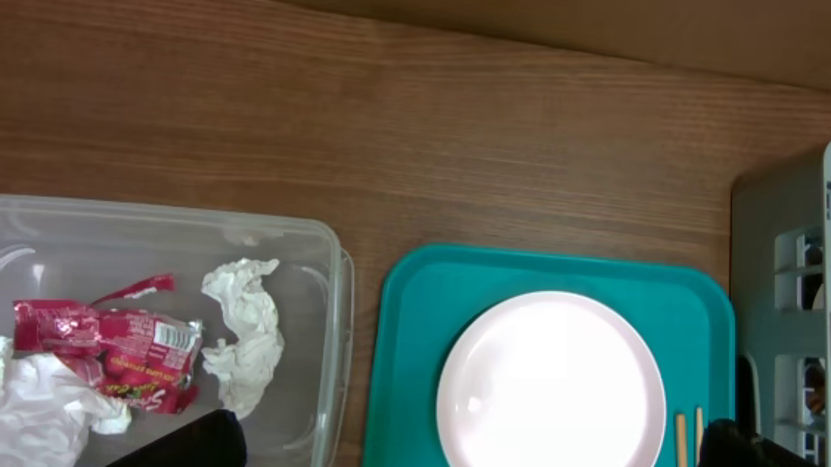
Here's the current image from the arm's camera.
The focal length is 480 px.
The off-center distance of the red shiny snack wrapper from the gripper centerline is 0.27 meters left.
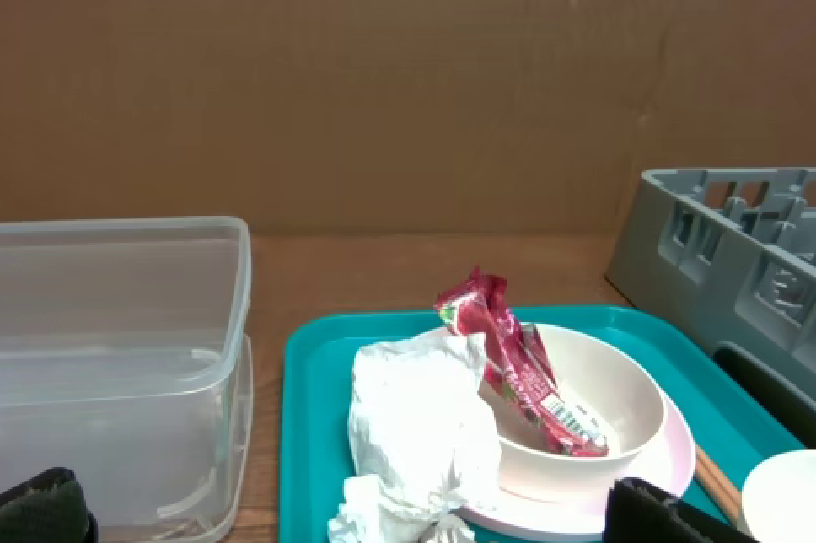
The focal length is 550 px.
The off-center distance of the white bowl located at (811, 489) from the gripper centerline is 0.18 meters right.
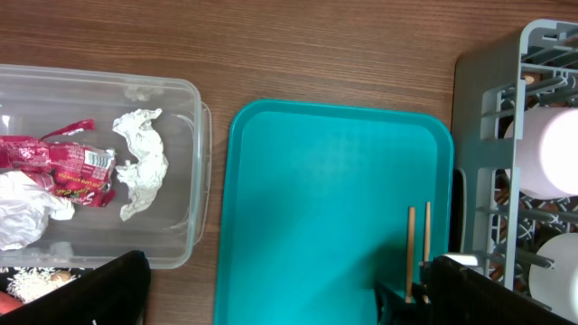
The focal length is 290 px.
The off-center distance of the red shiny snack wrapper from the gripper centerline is 0.26 meters left.
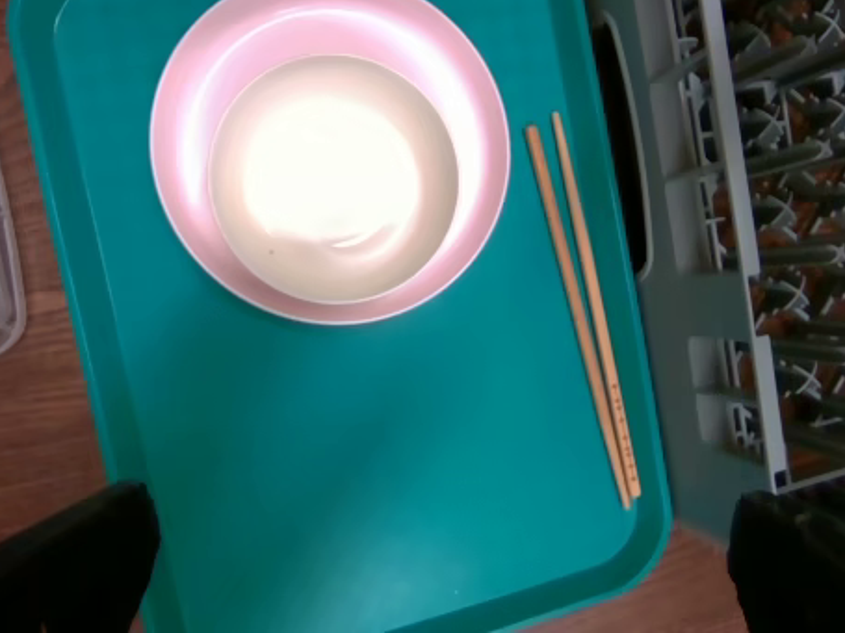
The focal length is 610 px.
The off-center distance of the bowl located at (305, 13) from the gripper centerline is 0.07 meters left.
